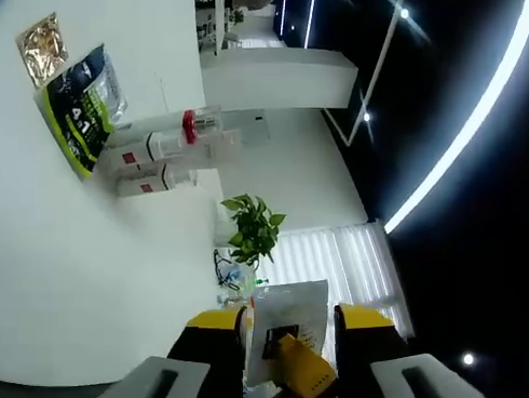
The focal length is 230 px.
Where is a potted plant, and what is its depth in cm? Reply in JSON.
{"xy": [254, 239], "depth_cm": 109.2}
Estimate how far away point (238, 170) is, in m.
3.159
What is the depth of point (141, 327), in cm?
24.9
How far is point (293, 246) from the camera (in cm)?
271.4
